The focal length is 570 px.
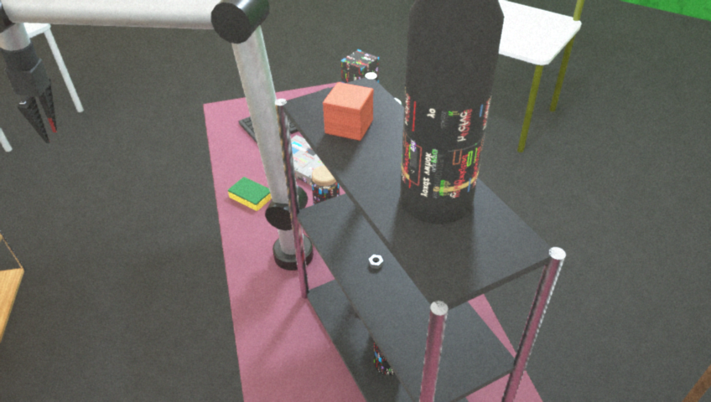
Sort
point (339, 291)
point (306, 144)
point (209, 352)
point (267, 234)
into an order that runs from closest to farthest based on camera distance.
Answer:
point (339, 291), point (267, 234), point (306, 144), point (209, 352)

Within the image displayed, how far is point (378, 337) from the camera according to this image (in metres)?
0.81

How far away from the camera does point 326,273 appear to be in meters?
1.20

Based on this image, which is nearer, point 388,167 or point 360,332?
point 388,167

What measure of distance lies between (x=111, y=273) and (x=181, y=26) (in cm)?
140.8

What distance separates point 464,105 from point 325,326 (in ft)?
2.18

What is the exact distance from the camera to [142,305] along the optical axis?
1935 mm

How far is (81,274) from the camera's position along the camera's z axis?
2.04 meters

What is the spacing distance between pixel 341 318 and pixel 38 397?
3.773 ft

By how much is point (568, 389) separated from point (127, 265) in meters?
1.55

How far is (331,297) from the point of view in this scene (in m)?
1.14

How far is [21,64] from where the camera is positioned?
1.04 meters

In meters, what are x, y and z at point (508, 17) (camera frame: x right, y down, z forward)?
(0.662, -0.797, 2.452)

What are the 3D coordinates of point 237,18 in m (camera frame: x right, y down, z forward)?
(-0.173, -0.269, 0.833)

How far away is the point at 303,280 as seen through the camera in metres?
1.12

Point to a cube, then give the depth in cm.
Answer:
[348, 110], 74.2 cm

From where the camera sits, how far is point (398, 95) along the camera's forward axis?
285.7cm

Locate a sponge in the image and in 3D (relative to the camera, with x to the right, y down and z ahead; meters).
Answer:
[250, 193], at (-0.251, -0.017, 1.352)

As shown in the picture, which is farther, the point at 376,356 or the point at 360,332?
the point at 360,332
